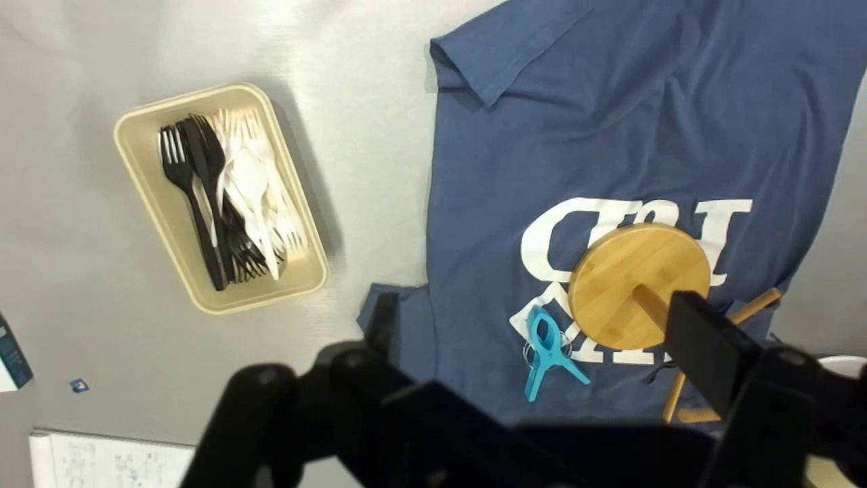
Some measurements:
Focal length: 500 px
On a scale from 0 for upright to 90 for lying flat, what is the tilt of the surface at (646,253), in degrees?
89
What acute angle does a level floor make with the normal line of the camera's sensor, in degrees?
67
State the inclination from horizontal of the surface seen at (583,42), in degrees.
3
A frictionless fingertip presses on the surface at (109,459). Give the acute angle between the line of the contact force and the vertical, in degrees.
1
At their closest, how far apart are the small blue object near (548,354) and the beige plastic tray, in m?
0.247
